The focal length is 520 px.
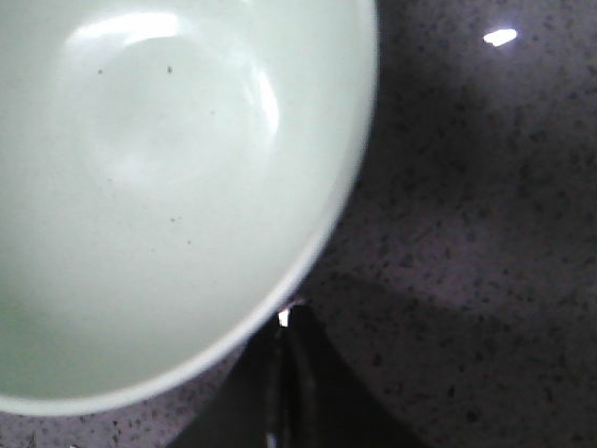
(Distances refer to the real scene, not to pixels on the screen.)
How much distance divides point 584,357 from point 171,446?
0.358ft

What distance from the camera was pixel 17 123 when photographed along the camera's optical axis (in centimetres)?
14.6

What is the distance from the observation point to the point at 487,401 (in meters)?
0.138

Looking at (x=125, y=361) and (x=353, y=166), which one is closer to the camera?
(x=353, y=166)

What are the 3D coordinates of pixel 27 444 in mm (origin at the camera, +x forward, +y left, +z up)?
(163, 84, -68)

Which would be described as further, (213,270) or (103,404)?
(213,270)

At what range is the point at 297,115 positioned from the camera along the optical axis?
130 millimetres

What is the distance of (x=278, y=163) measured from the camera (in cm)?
13.6

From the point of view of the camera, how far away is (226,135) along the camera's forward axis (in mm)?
146

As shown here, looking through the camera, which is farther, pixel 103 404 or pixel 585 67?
pixel 585 67

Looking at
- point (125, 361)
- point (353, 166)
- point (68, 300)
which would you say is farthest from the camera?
point (68, 300)

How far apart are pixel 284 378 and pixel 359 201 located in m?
0.066

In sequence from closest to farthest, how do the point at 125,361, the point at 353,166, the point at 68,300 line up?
1. the point at 353,166
2. the point at 125,361
3. the point at 68,300

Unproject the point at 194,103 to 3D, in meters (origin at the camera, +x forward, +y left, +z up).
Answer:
(0.148, 0.030, 0.034)

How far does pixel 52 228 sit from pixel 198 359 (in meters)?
0.072

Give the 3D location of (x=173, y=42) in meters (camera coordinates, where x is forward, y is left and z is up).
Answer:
(0.147, 0.035, 0.052)

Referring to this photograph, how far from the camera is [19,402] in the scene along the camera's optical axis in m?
0.100

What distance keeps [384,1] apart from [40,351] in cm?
12.5

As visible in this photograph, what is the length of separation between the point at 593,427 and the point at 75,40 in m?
0.170

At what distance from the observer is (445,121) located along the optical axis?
142mm

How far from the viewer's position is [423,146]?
0.469 feet

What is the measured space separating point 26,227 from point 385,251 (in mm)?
98

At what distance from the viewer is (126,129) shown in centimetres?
15.0
